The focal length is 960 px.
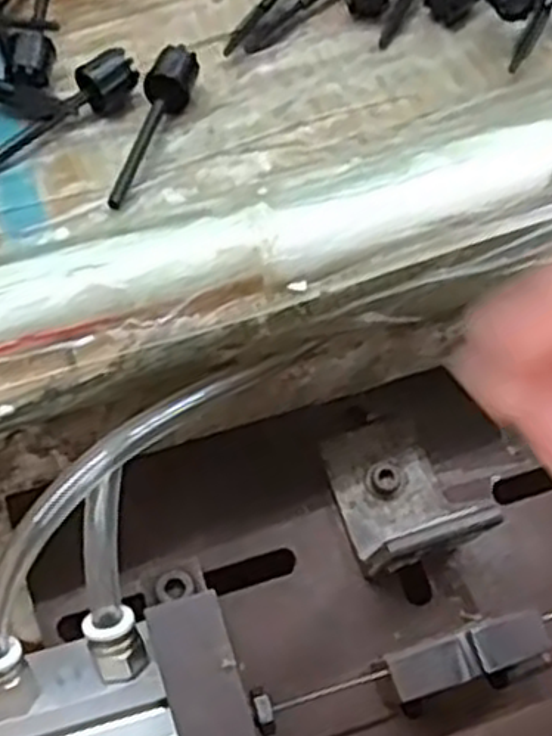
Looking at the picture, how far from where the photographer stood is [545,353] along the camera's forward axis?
15.4 cm

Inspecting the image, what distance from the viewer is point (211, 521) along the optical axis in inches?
12.84

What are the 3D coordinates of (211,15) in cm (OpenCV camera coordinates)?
(-2.2, -12.0, 34.4)

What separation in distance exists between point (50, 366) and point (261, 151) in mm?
98

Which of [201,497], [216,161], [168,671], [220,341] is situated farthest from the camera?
[201,497]

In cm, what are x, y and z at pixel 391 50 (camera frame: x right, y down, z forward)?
(3.8, -10.3, 33.2)

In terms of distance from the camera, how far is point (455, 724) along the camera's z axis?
0.305 meters

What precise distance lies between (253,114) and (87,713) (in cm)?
19.0

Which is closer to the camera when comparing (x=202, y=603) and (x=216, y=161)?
(x=202, y=603)

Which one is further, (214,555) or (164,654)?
(214,555)

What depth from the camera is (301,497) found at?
33.1cm

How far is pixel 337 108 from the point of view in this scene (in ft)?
1.035

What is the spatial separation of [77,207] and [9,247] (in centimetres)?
2.4

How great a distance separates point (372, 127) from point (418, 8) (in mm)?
60

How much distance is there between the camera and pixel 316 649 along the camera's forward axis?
30.9 centimetres

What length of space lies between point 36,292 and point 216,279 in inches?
1.85

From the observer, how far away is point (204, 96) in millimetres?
321

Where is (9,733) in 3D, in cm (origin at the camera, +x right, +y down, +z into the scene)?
(-7.0, 9.6, 24.2)

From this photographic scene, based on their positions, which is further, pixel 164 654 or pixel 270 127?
pixel 270 127

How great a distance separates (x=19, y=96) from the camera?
1.016 ft

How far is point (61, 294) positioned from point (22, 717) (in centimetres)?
11.2

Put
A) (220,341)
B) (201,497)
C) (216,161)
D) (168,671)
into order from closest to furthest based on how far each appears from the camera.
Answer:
(168,671) → (220,341) → (216,161) → (201,497)

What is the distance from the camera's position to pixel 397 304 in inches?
10.98
